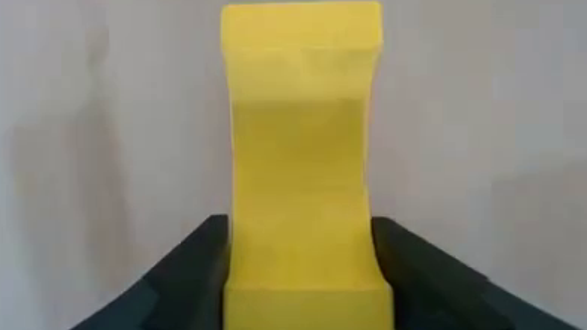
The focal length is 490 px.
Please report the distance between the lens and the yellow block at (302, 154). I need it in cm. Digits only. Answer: 9.5
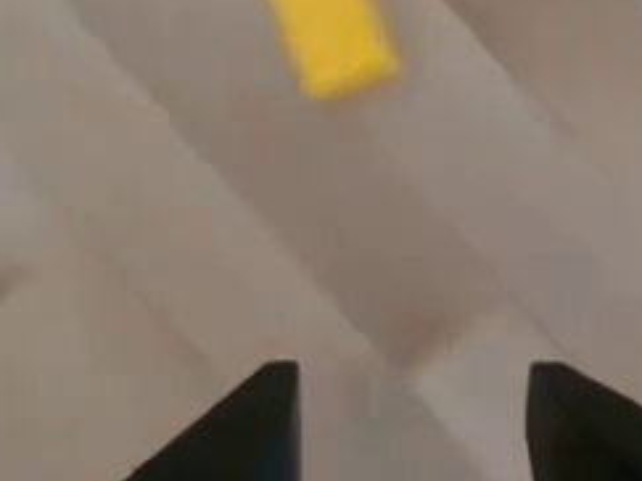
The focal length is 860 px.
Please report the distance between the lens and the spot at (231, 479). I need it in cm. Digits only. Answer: 7.2
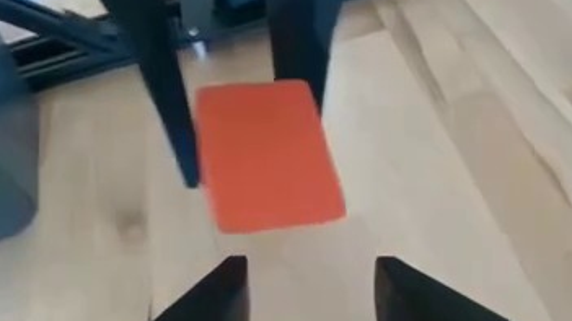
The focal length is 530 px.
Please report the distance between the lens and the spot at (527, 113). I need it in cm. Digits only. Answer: 40.1
